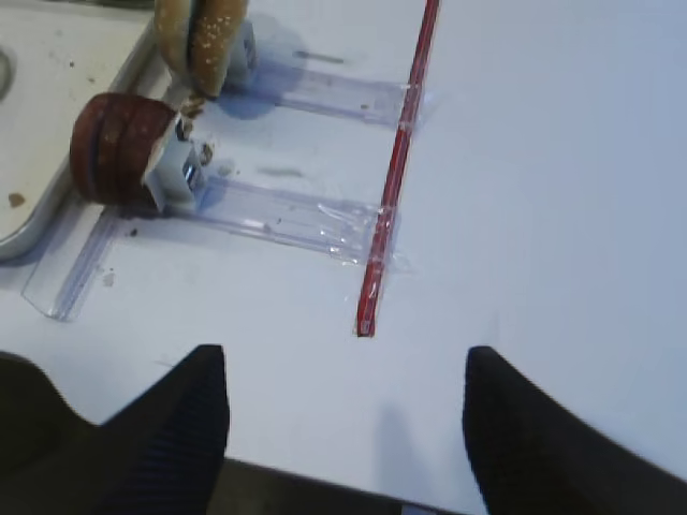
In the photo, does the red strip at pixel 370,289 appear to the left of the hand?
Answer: No.
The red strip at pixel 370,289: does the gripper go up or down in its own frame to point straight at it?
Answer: Down.
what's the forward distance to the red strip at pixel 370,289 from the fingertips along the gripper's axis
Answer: Around 178 mm.
